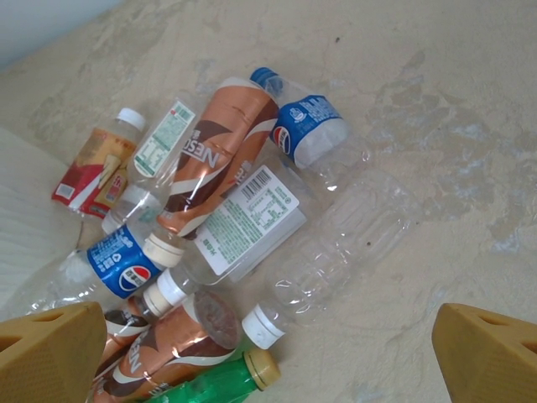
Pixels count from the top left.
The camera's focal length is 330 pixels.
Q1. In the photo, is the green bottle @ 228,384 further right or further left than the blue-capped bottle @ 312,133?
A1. left

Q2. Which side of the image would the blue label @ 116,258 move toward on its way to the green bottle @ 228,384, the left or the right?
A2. right

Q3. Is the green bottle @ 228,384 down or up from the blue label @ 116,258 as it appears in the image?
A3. down

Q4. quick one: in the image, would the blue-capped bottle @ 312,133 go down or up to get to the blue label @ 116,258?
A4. down

